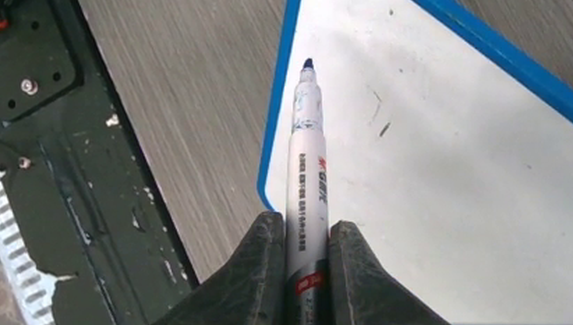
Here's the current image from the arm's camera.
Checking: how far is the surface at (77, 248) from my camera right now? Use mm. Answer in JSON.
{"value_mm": 419}

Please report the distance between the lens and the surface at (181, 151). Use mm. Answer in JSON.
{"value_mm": 400}

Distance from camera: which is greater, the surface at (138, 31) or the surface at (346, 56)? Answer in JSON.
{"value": "surface at (138, 31)"}

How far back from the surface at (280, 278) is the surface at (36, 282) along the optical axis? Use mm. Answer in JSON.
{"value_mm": 310}

